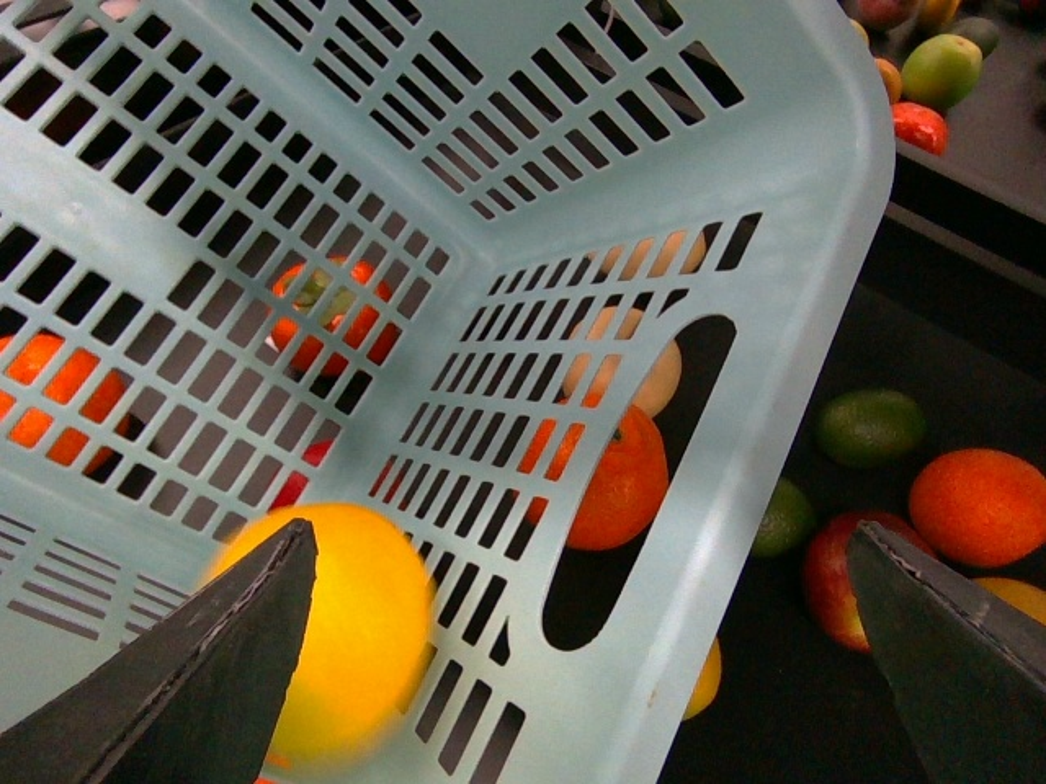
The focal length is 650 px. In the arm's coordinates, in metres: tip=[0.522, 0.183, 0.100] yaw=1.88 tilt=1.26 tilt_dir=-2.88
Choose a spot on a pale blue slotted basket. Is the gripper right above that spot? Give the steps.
Pale blue slotted basket: at (768, 214)
Where the gripper would land: (496, 731)
Error right in the image ≈ 0.076 m
Error up in the image ≈ 0.139 m
Image right, in the arm's axes = (cos(yaw), sin(yaw)) = (cos(1.88), sin(1.88)) = (-0.304, 0.953)
Image up, in the arm's axes = (-sin(yaw), cos(yaw)) = (-0.953, -0.304)
Move = error right × image right + error up × image up = 0.076 × (-0.304, 0.953) + 0.139 × (-0.953, -0.304) = (-0.156, 0.030) m
Goal = tip + move = (0.522, 0.183) + (-0.156, 0.030) = (0.366, 0.213) m
Distance to move = √((-0.156)² + 0.030²) = 0.159 m
Lined up (within 0.02 m)? 0.159 ≥ 0.02, so no
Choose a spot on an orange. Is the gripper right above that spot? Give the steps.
Orange: at (621, 482)
Where the gripper would land: (496, 731)
Error right in the image ≈ 0.082 m
Error up in the image ≈ 0.170 m
Image right, in the arm's axes = (cos(yaw), sin(yaw)) = (cos(1.88), sin(1.88)) = (-0.304, 0.953)
Image up, in the arm's axes = (-sin(yaw), cos(yaw)) = (-0.953, -0.304)
Move = error right × image right + error up × image up = 0.082 × (-0.304, 0.953) + 0.170 × (-0.953, -0.304) = (-0.187, 0.026) m
Goal = tip + move = (0.522, 0.183) + (-0.187, 0.026) = (0.335, 0.209) m
Distance to move = √((-0.187)² + 0.026²) = 0.189 m
Lined up (within 0.02 m)? 0.189 ≥ 0.02, so no
